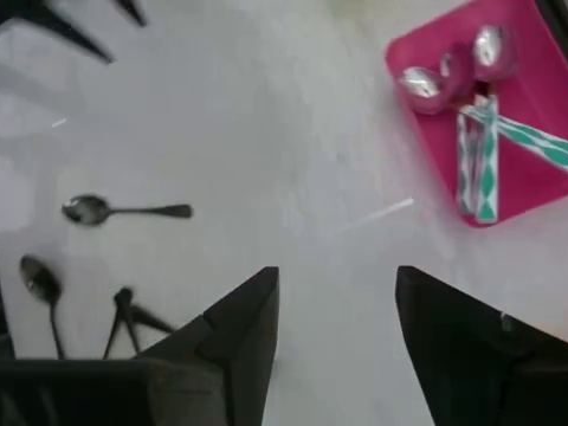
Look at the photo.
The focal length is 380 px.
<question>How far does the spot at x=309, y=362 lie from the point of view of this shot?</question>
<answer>I'd say 40.1 centimetres.</answer>
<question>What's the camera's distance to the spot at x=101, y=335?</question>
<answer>It's about 47.8 centimetres away.</answer>
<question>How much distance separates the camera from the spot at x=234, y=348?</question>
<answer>Somewhere near 6.2 centimetres.</answer>
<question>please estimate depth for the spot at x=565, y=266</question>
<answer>Estimated at 33.9 centimetres.</answer>
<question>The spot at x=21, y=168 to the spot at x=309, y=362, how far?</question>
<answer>About 47.2 centimetres, straight-line.</answer>
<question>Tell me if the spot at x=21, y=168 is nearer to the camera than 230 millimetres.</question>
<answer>no</answer>
